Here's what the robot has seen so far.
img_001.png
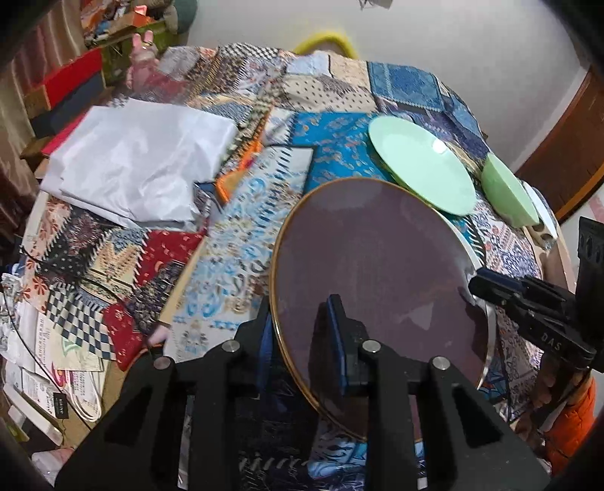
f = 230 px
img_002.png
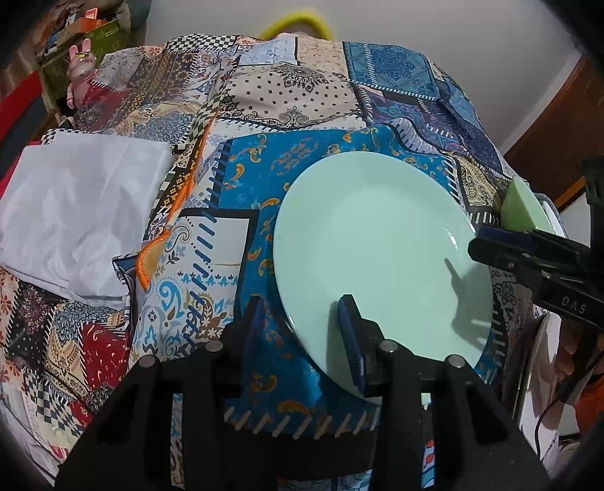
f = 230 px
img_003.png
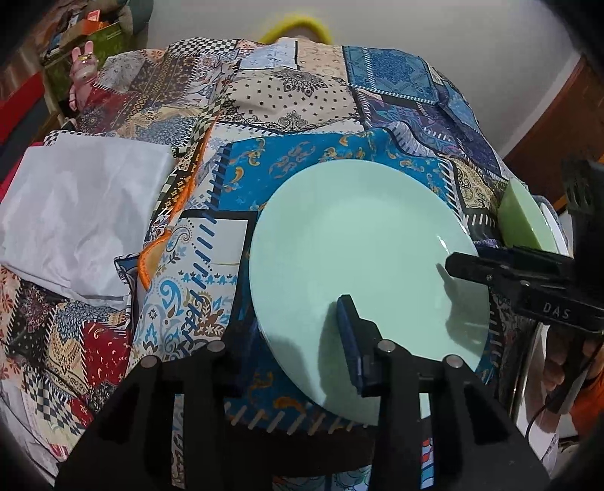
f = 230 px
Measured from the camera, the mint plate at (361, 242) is 5.8 inches away.
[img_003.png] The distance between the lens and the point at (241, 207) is 6.7 inches.
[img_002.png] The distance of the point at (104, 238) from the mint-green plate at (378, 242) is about 13.6 inches.
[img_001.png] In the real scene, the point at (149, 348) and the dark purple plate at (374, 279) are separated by 10.2 inches, point to point.
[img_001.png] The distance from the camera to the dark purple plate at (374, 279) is 5.5 inches.
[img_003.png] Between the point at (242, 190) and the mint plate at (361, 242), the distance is 3.9 inches.
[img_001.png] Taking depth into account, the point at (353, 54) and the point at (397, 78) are 31.4 inches apart.
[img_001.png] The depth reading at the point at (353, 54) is 41.9 inches.
